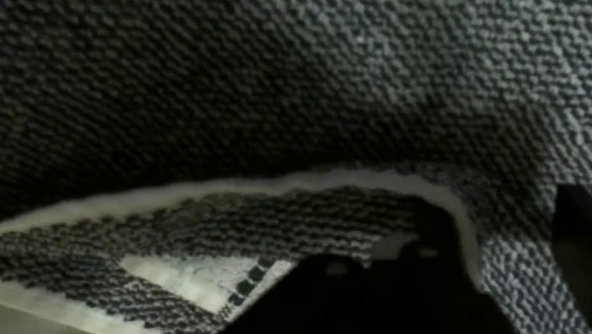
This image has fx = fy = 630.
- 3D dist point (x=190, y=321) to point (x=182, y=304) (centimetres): 0.7
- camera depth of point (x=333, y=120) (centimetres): 16.8
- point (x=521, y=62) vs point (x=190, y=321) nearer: point (x=521, y=62)
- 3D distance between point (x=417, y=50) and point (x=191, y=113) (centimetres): 6.1
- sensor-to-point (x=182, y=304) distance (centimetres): 21.3
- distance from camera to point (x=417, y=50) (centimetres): 15.6
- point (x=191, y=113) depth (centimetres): 16.8
